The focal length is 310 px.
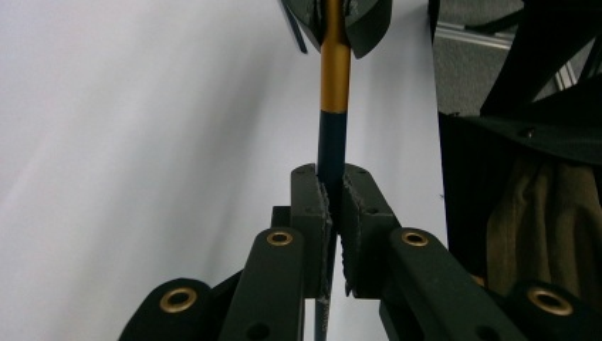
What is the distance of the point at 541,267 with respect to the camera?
244 mm

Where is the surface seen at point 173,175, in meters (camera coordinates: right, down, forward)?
(-0.084, 0.003, 0.204)

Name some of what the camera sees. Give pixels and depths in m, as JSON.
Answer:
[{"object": "pen", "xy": [334, 107], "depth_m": 0.086}]

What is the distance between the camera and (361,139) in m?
0.227

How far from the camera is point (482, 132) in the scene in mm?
333

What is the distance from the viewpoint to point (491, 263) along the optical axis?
0.271 meters

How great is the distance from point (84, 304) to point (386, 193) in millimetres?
190

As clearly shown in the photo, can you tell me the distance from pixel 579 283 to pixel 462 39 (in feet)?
3.767

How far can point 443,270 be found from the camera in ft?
0.201

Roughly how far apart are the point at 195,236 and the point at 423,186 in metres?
0.154

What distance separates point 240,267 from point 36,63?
228 millimetres

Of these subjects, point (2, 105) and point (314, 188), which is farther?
point (2, 105)

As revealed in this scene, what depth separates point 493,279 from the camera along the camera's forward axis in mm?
265

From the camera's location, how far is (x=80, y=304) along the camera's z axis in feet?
0.545

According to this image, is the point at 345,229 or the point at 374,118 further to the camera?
the point at 374,118

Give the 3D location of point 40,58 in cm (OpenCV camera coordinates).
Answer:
(-20.4, -8.8, 24.0)

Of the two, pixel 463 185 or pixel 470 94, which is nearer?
pixel 463 185

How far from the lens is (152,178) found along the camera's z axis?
20.2 cm
